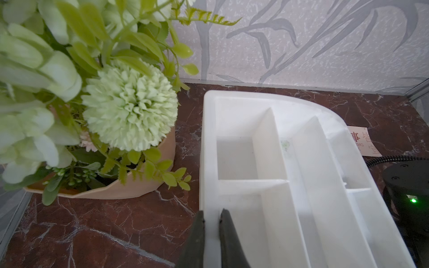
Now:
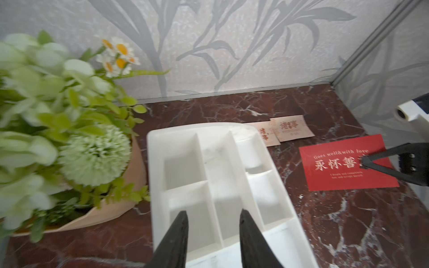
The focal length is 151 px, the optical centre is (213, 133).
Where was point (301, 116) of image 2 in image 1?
[365, 129]
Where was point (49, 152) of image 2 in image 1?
[72, 81]
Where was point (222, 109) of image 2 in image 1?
hidden
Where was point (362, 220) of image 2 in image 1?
out of view
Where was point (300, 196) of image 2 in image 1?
hidden
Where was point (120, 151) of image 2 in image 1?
[166, 109]
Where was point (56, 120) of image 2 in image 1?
[86, 21]
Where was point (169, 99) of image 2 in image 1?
[208, 82]
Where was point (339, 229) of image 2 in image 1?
out of view
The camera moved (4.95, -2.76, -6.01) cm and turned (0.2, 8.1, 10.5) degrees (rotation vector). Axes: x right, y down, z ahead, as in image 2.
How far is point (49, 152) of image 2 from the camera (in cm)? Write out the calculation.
Match in image 1: (72, 81)
Lens distortion: small
Without the rotation = (72, 81) rotated by (-0.2, -8.1, -10.5) degrees = (17, 106)
Disparity in y = 106 - 152 = -46 px
Pixels from centre = 106 - 133 = -27 px
Depth = (focal length * move down - pixels from centre * move ahead) / disparity = (151 * (-2.76) - (-27) * (-6.01)) / (-46) = (-416.76 - 162.27) / (-46) = -579.03 / (-46) = 12.6 cm
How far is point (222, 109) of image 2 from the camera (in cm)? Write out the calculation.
Match in image 1: hidden, so can't triangulate
Estimated depth: about 55.9 cm
